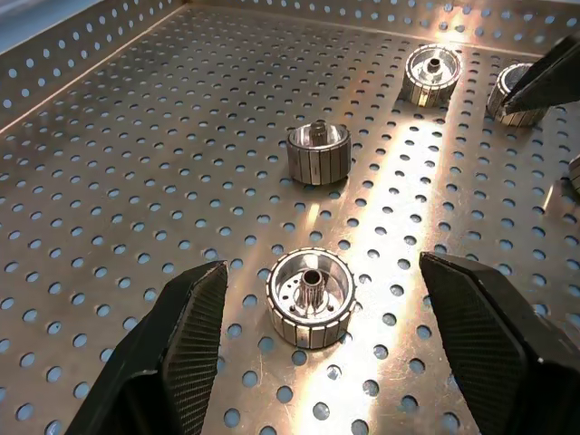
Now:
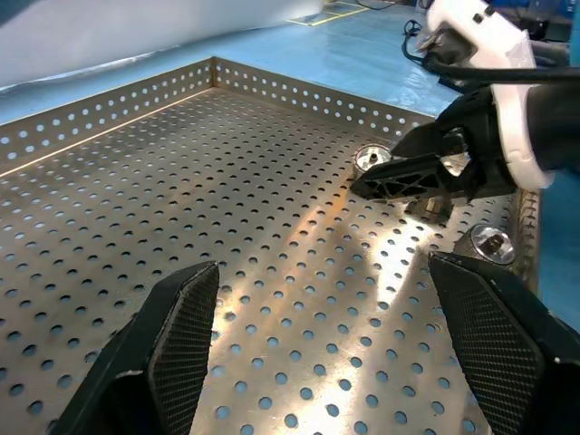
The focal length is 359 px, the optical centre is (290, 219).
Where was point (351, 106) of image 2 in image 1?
[375, 0]
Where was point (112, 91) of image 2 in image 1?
[59, 26]
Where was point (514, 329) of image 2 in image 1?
on the gripper
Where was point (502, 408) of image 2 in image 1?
on the gripper
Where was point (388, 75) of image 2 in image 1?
out of view
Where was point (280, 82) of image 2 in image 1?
out of view
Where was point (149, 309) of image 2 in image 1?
on the gripper
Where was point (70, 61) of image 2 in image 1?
out of view
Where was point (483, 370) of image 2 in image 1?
on the gripper
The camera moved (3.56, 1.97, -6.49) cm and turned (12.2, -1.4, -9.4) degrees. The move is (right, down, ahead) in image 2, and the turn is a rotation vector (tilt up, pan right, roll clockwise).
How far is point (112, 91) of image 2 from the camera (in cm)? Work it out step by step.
In image 1: (59, 26)
Lens distortion: small
Without the rotation = (59, 26) rotated by (-12.2, 1.4, 9.4) degrees = (116, 88)
Parallax in x = 116 - 112 = 4 px, too small to triangulate
Estimated depth ≈ 34.4 cm
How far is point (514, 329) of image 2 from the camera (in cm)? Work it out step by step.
In image 1: it moves with the camera, so can't triangulate
Estimated depth ≈ 6.7 cm
